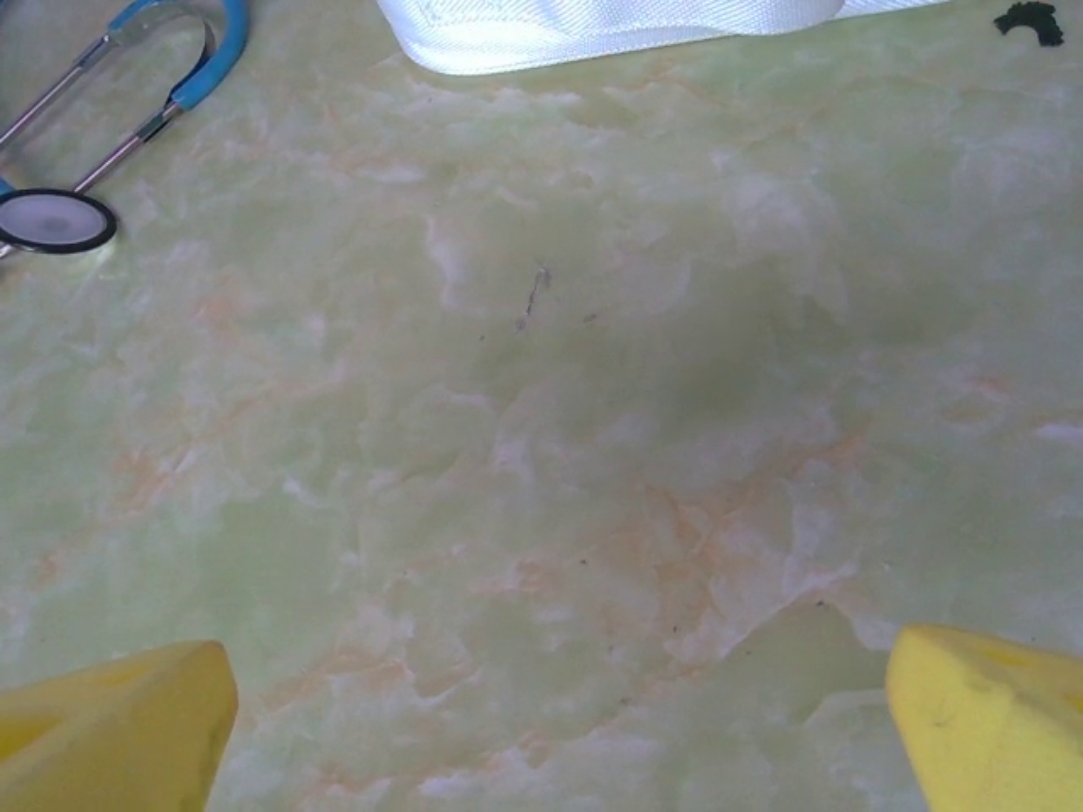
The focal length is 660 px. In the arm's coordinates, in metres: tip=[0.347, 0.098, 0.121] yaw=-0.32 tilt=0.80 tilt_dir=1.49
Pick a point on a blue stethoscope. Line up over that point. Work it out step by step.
Blue stethoscope: at (46, 220)
Going straight down, the gripper lands at: (648, 650)
Error right in the picture ≈ -0.240 m
Error up in the picture ≈ 0.178 m
Picture right, in the arm's axes = (cos(yaw), sin(yaw)) = (cos(-0.32), sin(-0.32)) = (0.949, -0.315)
Picture up, in the arm's axes = (-sin(yaw), cos(yaw)) = (0.315, 0.949)
Move = error right × picture right + error up × picture up = -0.240 × (0.949, -0.315) + 0.178 × (0.315, 0.949) = (-0.172, 0.245) m
Target = tip + move = (0.347, 0.098) + (-0.172, 0.245) = (0.175, 0.343) m
Distance to move = √((-0.172)² + 0.245²) = 0.299 m
Lined up already (within 0.02 m)? 0.299 ≥ 0.02, so no
